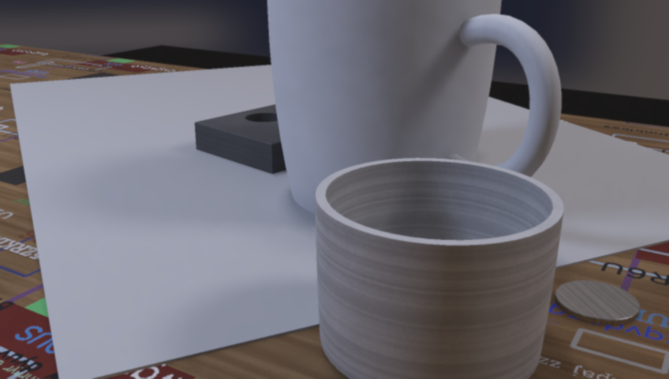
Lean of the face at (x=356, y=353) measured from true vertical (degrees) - 3°
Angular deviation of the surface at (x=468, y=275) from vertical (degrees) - 1°
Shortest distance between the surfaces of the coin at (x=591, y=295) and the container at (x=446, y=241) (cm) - 1.5 centimetres
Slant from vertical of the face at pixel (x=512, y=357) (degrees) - 3°
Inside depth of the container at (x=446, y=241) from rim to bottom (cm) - 4.0 centimetres
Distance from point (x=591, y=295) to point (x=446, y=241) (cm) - 8.8 centimetres
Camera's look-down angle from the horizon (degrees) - 20°
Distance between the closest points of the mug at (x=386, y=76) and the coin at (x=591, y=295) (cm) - 3.8 centimetres
